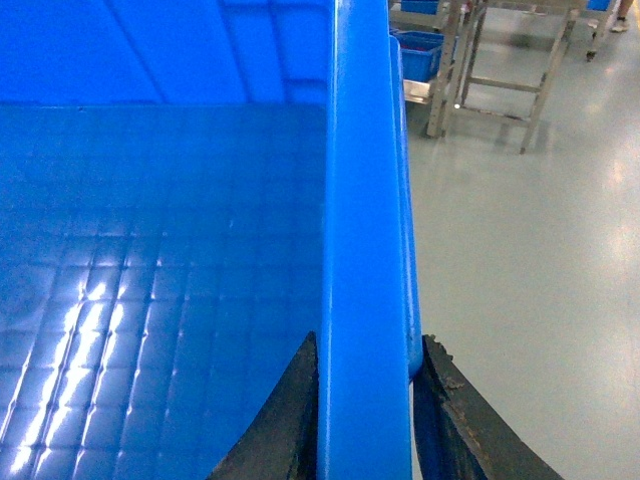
> Please report the distance between the lens and point (253, 66). Answer in centimeters. Number only.
25.8
> What's farther from the viewpoint: point (367, 248) or point (266, 305)?
point (266, 305)
> Say the depth of point (0, 265). Answer in centimeters. Number only.
26.4
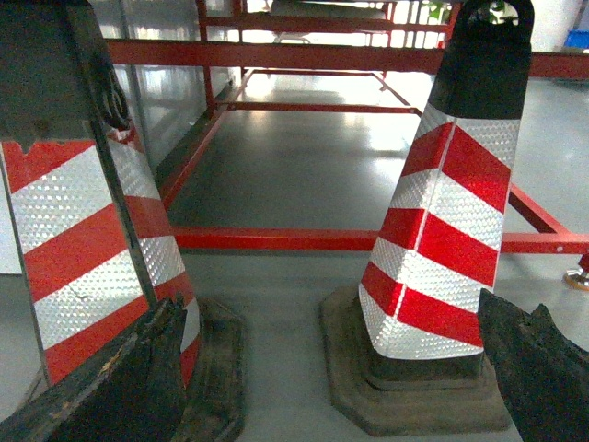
> Please report the distance between the lens and point (419, 336). Answer in centimeters. Number only.
63.6
> What's farther from the viewpoint: point (47, 134) or point (161, 320)?
point (47, 134)
> Say the depth of point (495, 239). Answer in centimeters. Number only.
57.0
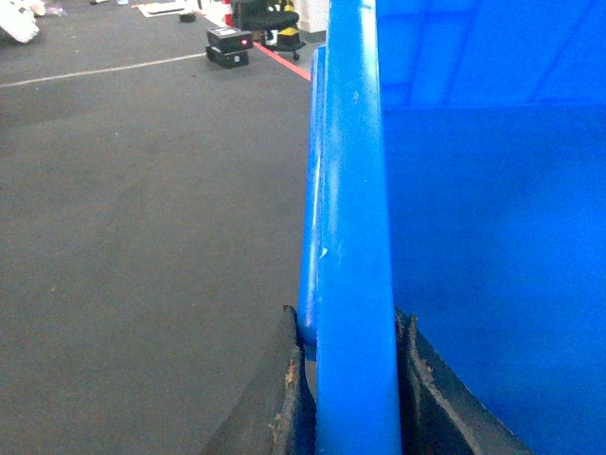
> Please report the distance between the lens and point (541, 252). Answer in centimeters. Number only.
25.2
> What's farther from the viewpoint: point (151, 178) or point (458, 299)?
point (151, 178)
> Say the depth of point (568, 89). Answer in centimeters. Number only.
26.6
